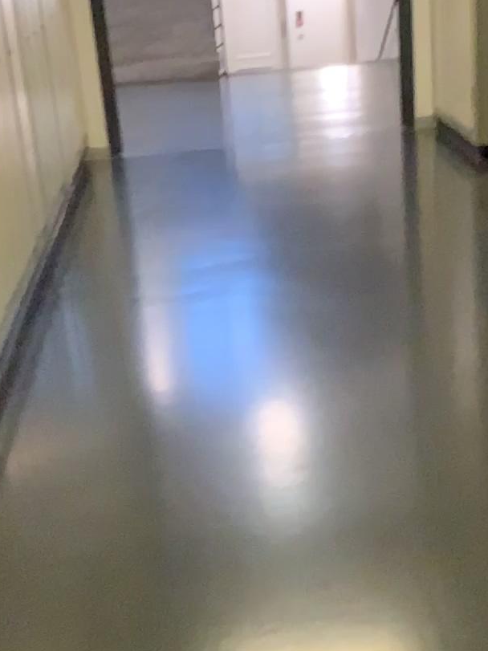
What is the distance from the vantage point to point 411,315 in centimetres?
478

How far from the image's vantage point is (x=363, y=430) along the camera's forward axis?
3802 millimetres

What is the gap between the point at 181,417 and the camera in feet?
13.2

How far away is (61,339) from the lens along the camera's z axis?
482 centimetres

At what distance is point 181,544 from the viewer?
3181 millimetres

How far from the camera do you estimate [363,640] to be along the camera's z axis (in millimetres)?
2677
